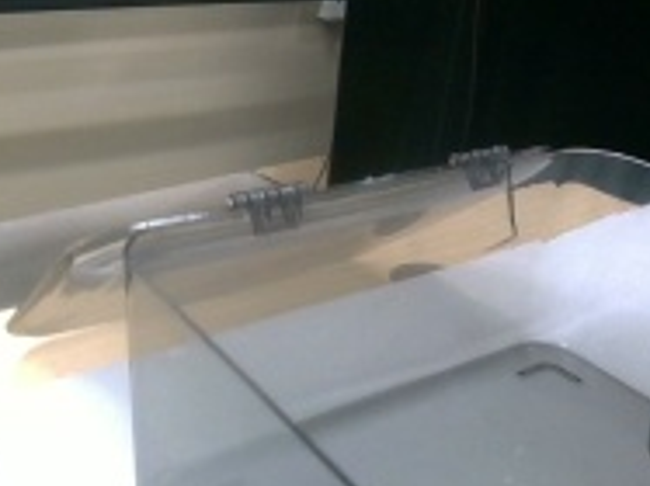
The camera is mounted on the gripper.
From where the picture was taken, the spot at pixel (168, 286) is about 23.8 cm away.
The estimated depth of the spot at pixel (623, 67) from the camera is 137.3 cm.
The spot at pixel (453, 262) and the spot at pixel (172, 50) sit about 131.1 cm from each other.
Of the spot at pixel (172, 50) and the spot at pixel (453, 262), the one with the larger depth is the spot at pixel (172, 50).
The distance from the camera to the spot at pixel (561, 1) comes out to 142.2 cm.
